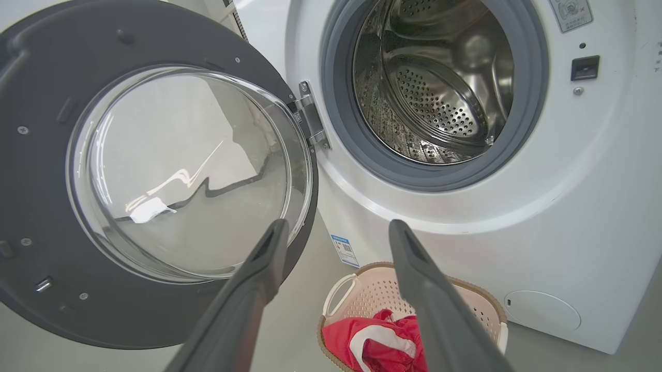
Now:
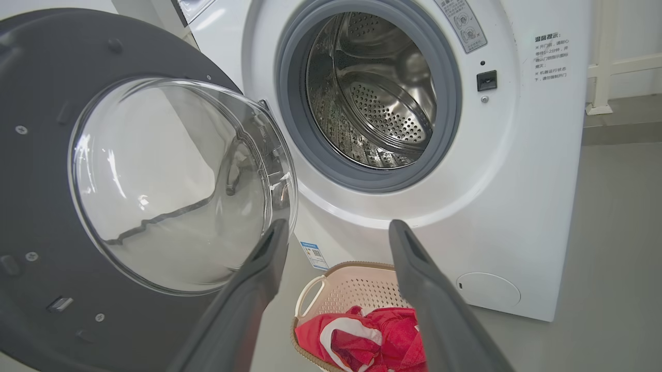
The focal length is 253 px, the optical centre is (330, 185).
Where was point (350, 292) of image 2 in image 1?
[381, 293]
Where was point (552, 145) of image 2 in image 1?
[660, 154]
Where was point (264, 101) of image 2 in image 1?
[305, 83]
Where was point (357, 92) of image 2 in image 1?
[403, 77]
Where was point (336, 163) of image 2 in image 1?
[378, 154]
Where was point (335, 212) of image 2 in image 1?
[372, 208]
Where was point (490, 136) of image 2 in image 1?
[578, 136]
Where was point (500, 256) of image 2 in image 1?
[566, 276]
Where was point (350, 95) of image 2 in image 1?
[396, 81]
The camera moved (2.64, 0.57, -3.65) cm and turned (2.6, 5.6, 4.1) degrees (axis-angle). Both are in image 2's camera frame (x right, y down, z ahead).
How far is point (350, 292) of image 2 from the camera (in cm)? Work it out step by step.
In image 1: (381, 293)
Lens distortion: small
Corrected for the turn = (381, 293) rotated by (-2.6, -5.6, -4.1) degrees = (364, 302)
Disparity in x = 364 − 350 = 14 px
Pixels from centre = 364 − 330 = 34 px
Depth = (focal length × move right − pixels from centre × move ahead) ÷ disparity = (253 × 2.64 − 34 × (-3.65)) ÷ 14 = (667.92 − (-124.1)) ÷ 14 = 792.02 ÷ 14 = 56.6 cm
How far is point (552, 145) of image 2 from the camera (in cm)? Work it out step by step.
In image 1: (660, 154)
Lens distortion: too large to triangulate
Depth ≈ 27.0 cm
